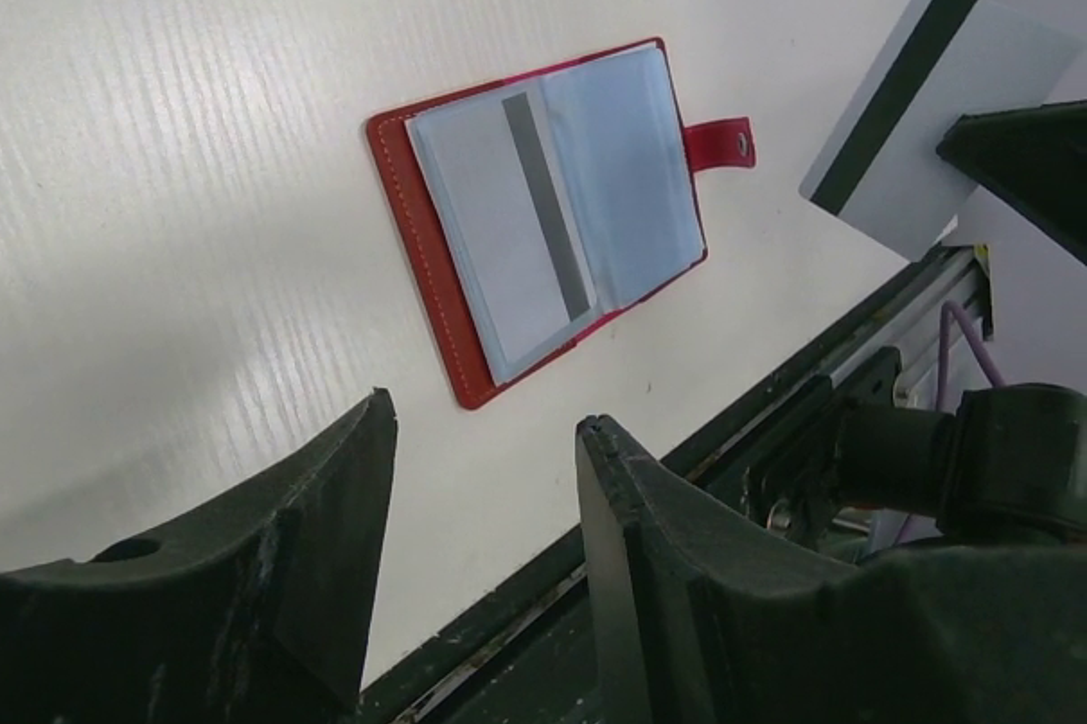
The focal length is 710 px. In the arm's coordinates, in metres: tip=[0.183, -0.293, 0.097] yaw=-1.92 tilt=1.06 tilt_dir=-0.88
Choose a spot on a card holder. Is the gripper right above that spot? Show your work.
Card holder: at (541, 198)
Going straight down, the gripper lands at: (310, 401)
Gap right in the image: about 0.086 m
Gap up in the image: about 0.070 m
Image right, in the arm's axes = (cos(yaw), sin(yaw)) = (cos(-1.92), sin(-1.92)) = (-0.342, -0.940)
Image up, in the arm's axes = (-sin(yaw), cos(yaw)) = (0.940, -0.342)
Move = gap right * image right + gap up * image up = 0.086 * (-0.342, -0.940) + 0.070 * (0.940, -0.342) = (0.036, -0.105) m
Target = tip + move = (0.183, -0.293) + (0.036, -0.105) = (0.219, -0.398) m
Length of the move = sqrt(0.036^2 + (-0.105)^2) = 0.111 m
Lined up (within 0.02 m)? 0.111 >= 0.02, so no
